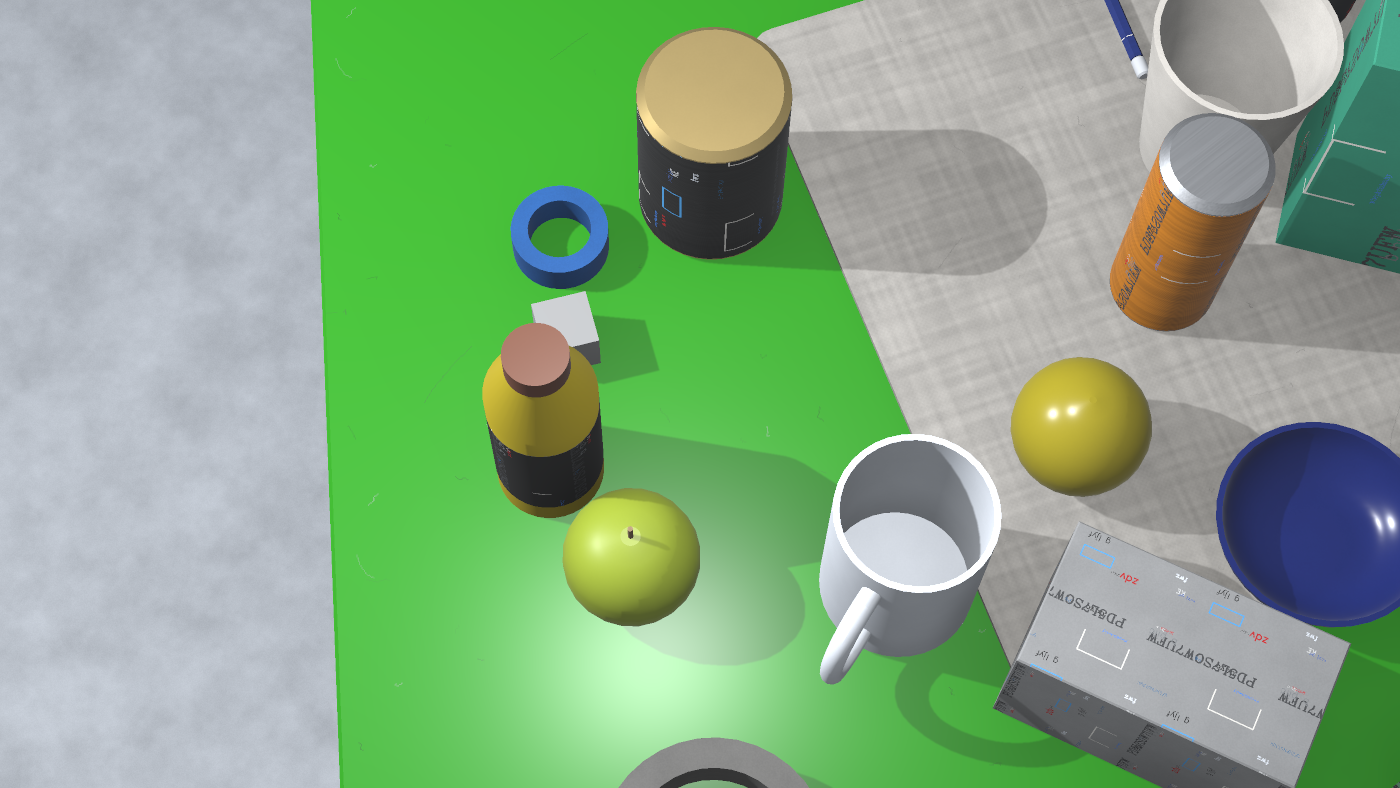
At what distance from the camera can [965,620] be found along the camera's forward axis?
108.0 cm

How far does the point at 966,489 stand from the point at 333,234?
357mm

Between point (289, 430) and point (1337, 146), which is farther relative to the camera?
point (289, 430)

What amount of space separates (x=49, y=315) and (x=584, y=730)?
1.089m

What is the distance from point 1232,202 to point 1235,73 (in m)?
0.174

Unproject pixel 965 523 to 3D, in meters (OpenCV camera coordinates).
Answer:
(0.124, 0.061, 1.057)

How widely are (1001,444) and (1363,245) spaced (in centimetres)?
21.1

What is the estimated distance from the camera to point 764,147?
105.8cm

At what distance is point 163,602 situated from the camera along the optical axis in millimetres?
1887

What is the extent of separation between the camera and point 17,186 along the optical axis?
2.037m

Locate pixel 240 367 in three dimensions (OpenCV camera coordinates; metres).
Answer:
(-0.401, -0.023, 1.970)

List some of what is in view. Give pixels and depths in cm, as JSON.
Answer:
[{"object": "box", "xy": [1170, 671], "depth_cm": 98.4}, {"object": "bowl", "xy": [1315, 523], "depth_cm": 109.4}]

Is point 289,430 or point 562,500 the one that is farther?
point 289,430

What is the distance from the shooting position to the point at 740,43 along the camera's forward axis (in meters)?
1.075

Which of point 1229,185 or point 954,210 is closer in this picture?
point 1229,185

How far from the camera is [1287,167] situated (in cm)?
117.4

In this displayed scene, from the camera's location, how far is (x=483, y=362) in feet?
3.705

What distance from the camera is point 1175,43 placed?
3.732ft
